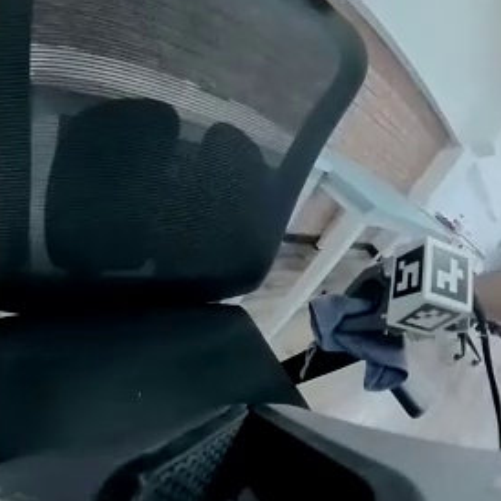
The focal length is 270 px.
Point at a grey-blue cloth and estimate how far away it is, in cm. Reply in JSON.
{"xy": [346, 324], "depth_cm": 37.6}
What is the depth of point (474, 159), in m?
2.11
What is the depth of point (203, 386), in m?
0.42
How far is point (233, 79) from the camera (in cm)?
29.9
